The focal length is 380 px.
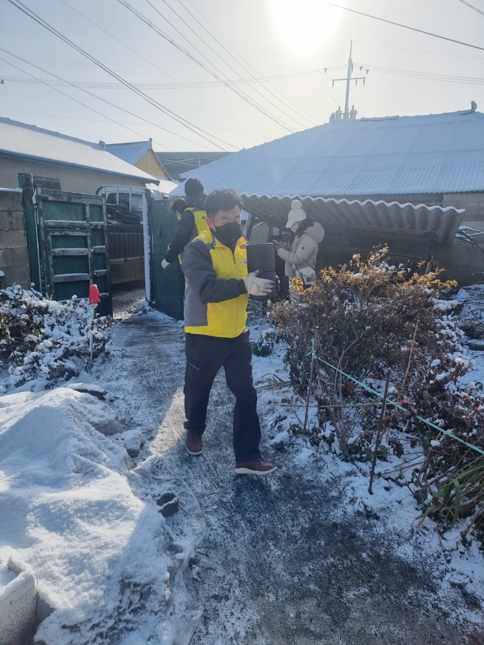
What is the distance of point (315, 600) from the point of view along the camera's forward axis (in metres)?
1.67

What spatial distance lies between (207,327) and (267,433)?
3.78 feet

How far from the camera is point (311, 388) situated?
2.99 m

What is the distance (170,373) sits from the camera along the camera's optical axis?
418cm

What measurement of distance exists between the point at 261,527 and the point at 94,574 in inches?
37.6

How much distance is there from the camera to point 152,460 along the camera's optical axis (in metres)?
2.61

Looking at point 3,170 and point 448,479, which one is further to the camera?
point 3,170

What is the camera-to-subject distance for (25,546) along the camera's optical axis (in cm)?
149

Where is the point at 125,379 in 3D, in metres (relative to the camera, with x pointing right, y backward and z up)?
(-1.23, -3.95, -0.60)

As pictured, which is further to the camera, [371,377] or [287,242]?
[287,242]

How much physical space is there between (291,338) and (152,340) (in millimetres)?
2454

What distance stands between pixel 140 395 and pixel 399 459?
232 cm

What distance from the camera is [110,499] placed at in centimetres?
178

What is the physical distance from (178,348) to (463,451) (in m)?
3.52

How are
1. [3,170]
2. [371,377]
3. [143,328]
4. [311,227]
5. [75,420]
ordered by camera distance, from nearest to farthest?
[75,420]
[371,377]
[311,227]
[143,328]
[3,170]

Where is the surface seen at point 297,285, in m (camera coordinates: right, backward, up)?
(0.49, -3.34, 0.33)

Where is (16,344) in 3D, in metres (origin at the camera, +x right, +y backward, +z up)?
(-2.33, -3.89, -0.23)

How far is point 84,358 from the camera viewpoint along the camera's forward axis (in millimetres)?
4090

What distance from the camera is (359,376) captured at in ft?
10.5

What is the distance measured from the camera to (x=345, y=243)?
5.96 meters

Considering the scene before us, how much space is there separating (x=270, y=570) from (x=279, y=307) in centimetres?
217

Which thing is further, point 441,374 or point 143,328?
point 143,328

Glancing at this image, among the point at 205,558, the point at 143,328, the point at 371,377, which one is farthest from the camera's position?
the point at 143,328
